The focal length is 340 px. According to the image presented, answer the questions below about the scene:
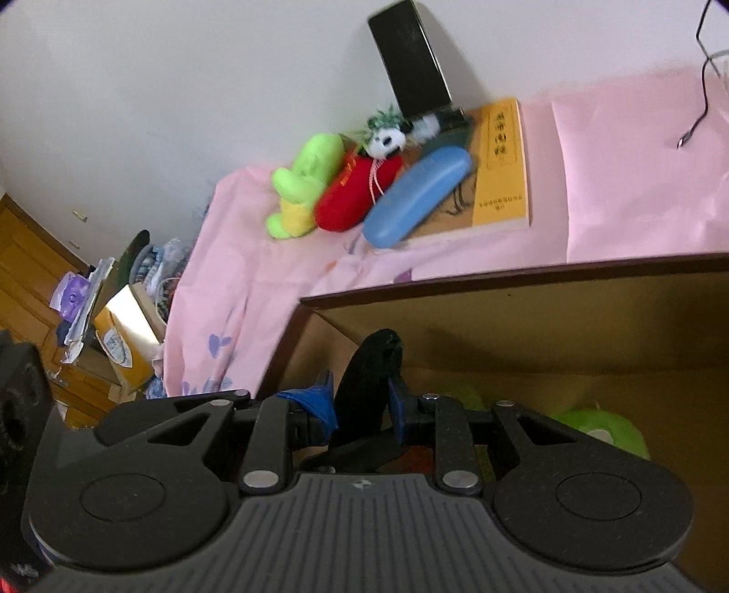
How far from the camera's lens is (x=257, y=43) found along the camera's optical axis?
0.41 m

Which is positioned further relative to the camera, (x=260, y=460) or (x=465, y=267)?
(x=465, y=267)

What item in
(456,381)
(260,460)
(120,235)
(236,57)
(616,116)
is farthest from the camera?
(120,235)

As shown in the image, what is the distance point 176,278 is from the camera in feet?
2.23

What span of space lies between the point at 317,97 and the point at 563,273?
50.5cm

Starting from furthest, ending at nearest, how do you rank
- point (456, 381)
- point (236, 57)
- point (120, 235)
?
point (120, 235)
point (236, 57)
point (456, 381)

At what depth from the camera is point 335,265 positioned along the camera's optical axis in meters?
0.44

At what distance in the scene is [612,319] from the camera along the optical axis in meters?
0.13

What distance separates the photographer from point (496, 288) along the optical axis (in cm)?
14.8

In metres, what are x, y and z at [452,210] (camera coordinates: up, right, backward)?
(0.088, 0.090, -0.339)

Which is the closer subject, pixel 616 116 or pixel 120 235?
pixel 616 116

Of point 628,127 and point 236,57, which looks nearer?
point 628,127

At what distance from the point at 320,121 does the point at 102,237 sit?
1.36m

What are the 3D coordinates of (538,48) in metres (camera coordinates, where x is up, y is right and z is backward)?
(0.320, 0.224, -0.306)

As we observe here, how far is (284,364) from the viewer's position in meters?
0.21

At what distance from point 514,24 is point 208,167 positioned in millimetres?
683

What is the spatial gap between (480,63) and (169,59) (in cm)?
54.9

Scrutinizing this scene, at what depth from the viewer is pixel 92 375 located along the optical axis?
2.435 feet

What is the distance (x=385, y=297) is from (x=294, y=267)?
12.90 inches

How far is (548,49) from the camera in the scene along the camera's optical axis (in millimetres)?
302

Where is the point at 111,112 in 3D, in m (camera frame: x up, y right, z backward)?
(0.458, -0.635, -0.569)

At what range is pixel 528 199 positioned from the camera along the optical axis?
291 mm

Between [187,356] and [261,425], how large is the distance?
1.832 feet
